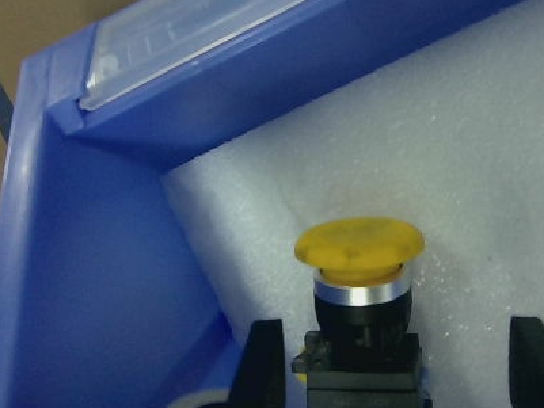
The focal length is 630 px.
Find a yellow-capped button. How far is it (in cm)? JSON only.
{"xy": [358, 252], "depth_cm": 18.1}
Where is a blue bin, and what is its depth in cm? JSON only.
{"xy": [105, 324], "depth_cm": 17.0}
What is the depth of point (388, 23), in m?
0.18
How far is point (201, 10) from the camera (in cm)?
17.8
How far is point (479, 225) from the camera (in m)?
0.20
